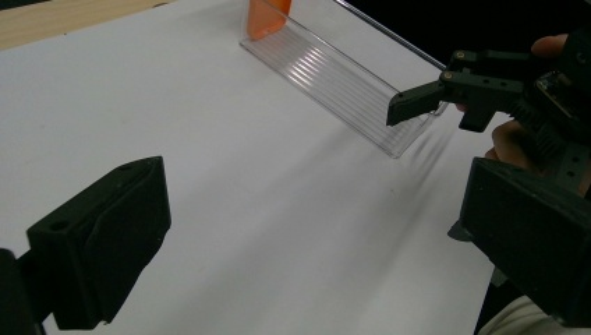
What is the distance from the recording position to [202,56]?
0.37 metres

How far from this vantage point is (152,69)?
33.5 centimetres

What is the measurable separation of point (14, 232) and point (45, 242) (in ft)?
0.73

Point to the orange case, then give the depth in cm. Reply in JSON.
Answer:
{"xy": [268, 17], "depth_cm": 40.0}

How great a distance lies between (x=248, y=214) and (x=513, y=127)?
0.714ft

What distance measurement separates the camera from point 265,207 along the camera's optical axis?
0.27 meters

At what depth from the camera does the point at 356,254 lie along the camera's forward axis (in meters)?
0.27

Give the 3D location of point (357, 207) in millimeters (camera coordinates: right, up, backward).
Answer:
(61, -39, -299)

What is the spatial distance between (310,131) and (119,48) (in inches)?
9.30

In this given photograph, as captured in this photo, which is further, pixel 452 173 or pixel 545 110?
pixel 452 173

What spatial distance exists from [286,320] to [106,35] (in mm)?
361

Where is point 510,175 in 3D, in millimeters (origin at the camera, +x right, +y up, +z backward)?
(55, -2, -76)

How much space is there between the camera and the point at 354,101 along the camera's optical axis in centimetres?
38.8

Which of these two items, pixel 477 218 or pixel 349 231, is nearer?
pixel 477 218

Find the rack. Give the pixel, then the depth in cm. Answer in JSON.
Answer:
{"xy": [335, 77], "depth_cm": 40.6}

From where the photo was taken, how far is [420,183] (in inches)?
13.31

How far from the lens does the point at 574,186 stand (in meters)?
0.16

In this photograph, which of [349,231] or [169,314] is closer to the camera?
[169,314]

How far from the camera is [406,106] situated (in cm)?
21.3
